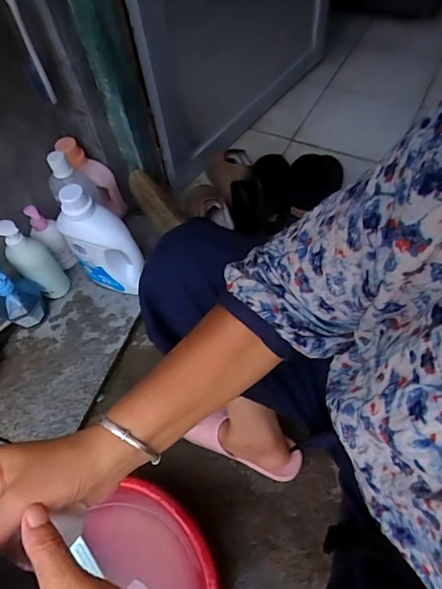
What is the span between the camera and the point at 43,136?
0.905 m

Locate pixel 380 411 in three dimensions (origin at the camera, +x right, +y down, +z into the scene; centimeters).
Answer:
(10.8, 7.9, 28.1)

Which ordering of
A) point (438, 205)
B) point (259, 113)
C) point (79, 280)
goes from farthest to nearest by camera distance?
point (259, 113) → point (79, 280) → point (438, 205)

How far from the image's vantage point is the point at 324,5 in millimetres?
1478

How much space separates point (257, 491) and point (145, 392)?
0.510m

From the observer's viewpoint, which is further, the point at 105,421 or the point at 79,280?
the point at 79,280

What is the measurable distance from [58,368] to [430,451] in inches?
31.29

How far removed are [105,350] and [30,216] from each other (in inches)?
13.07

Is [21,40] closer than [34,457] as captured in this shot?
No

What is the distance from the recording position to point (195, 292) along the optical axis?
47.7cm

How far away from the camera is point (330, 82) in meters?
1.479

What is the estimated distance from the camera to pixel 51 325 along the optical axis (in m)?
0.946

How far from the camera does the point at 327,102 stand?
55.90 inches

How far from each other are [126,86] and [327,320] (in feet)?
2.424

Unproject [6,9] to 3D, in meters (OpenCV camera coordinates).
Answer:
(-0.354, -0.470, 0.682)

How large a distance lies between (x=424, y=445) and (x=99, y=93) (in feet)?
2.872

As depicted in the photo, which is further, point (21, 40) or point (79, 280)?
point (79, 280)

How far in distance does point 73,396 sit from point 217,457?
32.0cm

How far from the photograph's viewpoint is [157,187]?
1.041 meters

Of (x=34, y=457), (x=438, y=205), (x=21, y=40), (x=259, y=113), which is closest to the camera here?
(x=438, y=205)

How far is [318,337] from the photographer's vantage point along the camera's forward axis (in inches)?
14.55

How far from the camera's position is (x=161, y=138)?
3.450ft

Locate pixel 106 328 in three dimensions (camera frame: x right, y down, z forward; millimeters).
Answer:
(-258, 77, 927)
